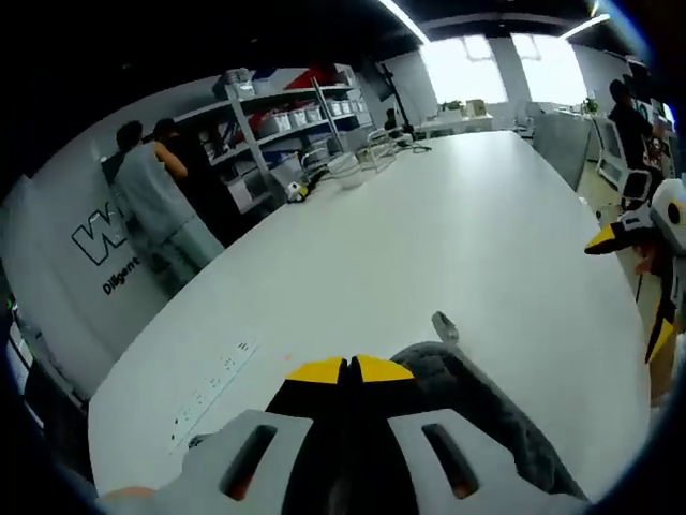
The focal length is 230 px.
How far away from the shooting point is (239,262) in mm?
684

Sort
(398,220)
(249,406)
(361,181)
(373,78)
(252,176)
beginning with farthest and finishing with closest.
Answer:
(252,176) → (373,78) → (361,181) → (398,220) → (249,406)

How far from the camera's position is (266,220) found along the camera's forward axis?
0.995 metres

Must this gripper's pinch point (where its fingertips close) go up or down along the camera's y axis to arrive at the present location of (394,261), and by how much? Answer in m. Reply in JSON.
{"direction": "up", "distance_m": 0.043}

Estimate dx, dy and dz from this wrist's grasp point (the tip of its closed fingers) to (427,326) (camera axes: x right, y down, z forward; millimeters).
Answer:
(102, 36, 137)

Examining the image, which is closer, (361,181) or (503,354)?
(503,354)

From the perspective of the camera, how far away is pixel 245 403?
241 mm

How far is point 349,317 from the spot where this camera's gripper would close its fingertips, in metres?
0.204

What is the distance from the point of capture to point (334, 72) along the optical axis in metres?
3.669

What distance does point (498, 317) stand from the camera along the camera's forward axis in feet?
0.734

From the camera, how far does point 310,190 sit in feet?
3.436

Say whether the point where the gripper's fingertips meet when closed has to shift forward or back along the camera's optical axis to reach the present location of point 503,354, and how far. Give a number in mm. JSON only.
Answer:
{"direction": "forward", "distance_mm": 60}

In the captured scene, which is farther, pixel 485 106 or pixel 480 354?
pixel 485 106

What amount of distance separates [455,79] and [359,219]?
5895 mm

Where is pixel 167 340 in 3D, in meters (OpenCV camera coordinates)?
(-0.489, 0.227, 0.442)

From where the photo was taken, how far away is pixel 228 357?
32.9 centimetres

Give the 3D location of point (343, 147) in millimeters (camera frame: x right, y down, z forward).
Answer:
(-55, -1571, 3007)

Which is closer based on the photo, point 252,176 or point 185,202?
point 185,202

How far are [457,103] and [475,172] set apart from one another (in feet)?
10.698

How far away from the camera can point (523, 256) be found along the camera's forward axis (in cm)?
27.7

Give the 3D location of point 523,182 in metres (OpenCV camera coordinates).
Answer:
(0.480, -0.201, 0.456)

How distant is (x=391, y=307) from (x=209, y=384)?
0.328 m

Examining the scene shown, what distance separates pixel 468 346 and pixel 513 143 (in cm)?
113.2

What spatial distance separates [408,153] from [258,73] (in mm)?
3222

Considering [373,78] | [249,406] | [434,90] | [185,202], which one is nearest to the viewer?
[249,406]

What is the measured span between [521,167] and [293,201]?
0.996 metres

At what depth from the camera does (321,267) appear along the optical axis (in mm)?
468
